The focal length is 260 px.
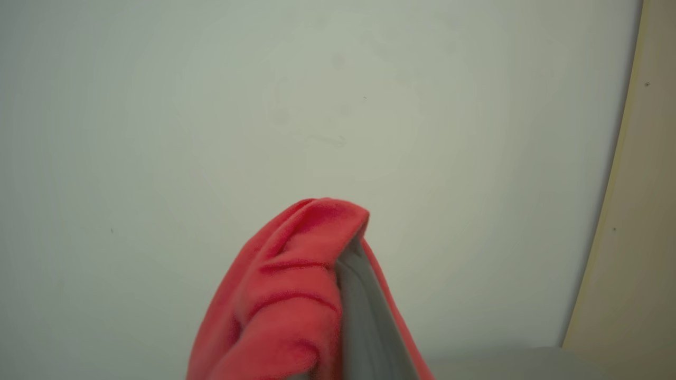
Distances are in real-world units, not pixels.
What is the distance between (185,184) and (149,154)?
7.4 cm

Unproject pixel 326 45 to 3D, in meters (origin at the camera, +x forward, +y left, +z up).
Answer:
(0.416, 0.021, 0.270)

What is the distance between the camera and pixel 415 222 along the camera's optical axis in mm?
551

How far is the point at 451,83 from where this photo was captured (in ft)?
1.512

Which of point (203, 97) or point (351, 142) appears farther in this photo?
point (351, 142)

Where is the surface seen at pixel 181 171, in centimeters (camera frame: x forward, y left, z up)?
(43.3, 26.9, 6.5)

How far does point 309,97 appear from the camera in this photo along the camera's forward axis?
1.433ft

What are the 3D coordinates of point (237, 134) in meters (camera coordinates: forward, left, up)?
(0.437, 0.173, 0.130)

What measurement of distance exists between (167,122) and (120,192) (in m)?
0.149

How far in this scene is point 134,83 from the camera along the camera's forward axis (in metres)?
0.393

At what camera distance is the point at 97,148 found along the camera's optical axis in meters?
0.407

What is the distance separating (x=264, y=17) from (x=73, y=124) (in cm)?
35.9

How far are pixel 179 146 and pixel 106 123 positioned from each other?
0.120 m

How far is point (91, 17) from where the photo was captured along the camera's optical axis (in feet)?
1.199

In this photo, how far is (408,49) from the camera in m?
0.436

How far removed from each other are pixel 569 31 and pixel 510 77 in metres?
0.158

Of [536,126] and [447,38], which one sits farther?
[536,126]

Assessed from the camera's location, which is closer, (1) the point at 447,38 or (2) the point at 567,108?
(1) the point at 447,38

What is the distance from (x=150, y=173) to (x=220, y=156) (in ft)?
0.396

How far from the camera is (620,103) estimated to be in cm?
50.9

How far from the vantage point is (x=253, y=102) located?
0.426 metres
